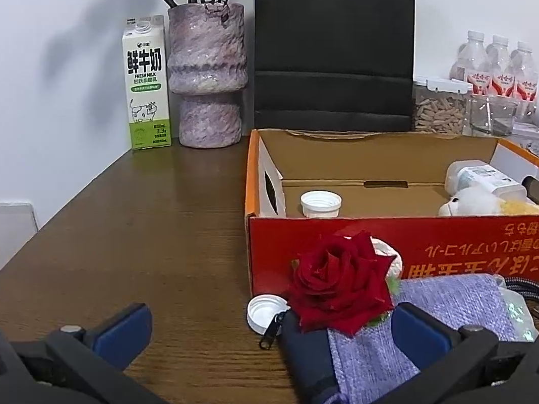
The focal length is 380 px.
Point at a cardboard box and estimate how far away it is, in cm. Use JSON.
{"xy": [427, 247], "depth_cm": 23.7}
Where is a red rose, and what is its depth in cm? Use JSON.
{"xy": [341, 282], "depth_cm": 18.6}
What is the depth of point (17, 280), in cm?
28.0
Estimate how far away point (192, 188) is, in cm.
46.0
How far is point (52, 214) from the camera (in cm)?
81.7
